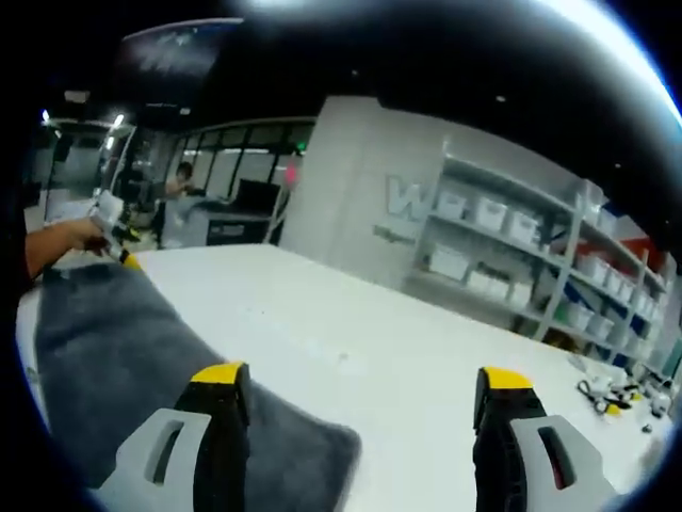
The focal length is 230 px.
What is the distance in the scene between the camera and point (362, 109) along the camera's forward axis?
2.79m

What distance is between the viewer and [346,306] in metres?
0.65

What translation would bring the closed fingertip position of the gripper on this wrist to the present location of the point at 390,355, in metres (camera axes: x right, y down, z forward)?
(0.065, 0.133, 0.315)

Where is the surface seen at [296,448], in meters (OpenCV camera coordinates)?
(-0.063, 0.201, 0.182)

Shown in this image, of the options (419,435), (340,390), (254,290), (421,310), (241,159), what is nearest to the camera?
(419,435)

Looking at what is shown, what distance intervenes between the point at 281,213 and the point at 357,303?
299.8 cm

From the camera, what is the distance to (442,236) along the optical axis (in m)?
2.46

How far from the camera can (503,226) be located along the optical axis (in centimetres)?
193.3

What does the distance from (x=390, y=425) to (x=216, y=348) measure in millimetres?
291

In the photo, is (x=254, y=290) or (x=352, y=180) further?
(x=352, y=180)

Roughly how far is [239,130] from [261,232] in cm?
304.5

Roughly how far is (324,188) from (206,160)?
3758 millimetres

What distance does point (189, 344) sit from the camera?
0.27 meters

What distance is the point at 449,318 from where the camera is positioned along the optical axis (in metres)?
0.78

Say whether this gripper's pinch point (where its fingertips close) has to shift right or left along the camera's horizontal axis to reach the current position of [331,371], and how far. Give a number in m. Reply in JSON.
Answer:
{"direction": "left", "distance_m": 0.048}

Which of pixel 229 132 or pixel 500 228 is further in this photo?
pixel 229 132

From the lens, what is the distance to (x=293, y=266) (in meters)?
0.90

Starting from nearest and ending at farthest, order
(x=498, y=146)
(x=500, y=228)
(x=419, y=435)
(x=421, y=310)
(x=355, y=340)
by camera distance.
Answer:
(x=419, y=435), (x=355, y=340), (x=421, y=310), (x=500, y=228), (x=498, y=146)

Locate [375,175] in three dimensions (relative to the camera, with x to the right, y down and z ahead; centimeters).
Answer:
(29.6, -122.9, 290.6)

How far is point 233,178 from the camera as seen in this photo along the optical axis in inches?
162.02

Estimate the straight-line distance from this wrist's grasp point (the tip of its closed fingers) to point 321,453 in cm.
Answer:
16.8

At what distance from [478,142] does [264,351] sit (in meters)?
3.30

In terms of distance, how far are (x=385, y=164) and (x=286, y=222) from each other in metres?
1.72

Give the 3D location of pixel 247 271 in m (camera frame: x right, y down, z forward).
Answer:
(-0.347, 0.019, 0.682)

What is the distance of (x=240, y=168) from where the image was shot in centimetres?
404.4

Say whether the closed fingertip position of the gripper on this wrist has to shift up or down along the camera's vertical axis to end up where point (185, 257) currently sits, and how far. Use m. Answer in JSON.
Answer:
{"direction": "up", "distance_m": 0.082}
